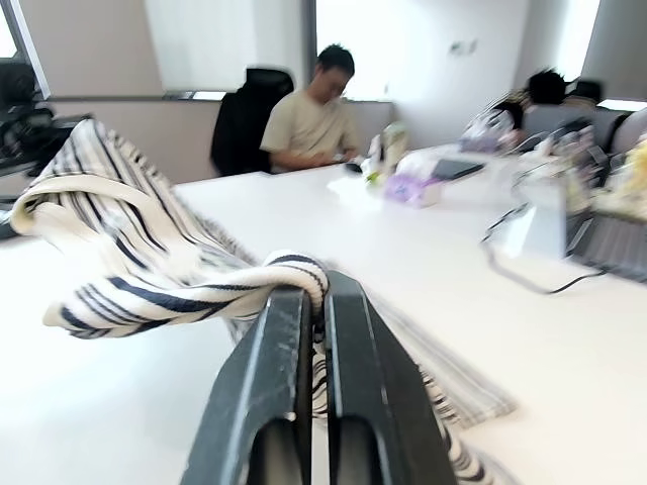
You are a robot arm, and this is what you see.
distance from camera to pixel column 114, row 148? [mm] Pixel column 114, row 148 sits about 165 mm away.
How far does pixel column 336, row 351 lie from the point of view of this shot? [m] Around 0.063 m.
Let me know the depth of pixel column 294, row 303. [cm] That's 7.5 cm.
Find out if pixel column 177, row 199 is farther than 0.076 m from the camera yes
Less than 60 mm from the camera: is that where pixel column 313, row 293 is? no
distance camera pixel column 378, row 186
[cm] It's about 101.8 cm away.
